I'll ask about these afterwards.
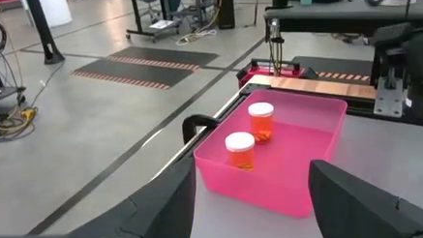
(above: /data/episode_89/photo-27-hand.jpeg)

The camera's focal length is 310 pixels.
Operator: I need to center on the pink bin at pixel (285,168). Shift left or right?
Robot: Right.
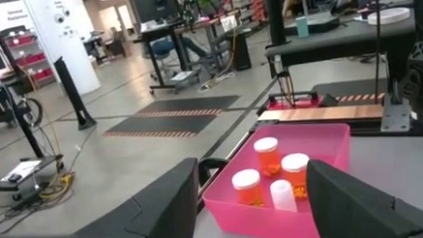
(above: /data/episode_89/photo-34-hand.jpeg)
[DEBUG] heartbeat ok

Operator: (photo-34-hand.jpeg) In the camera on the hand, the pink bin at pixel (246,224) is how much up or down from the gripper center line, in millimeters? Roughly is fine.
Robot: Down by 250 millimetres.
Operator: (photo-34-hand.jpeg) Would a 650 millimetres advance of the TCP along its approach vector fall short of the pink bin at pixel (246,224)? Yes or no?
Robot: No.
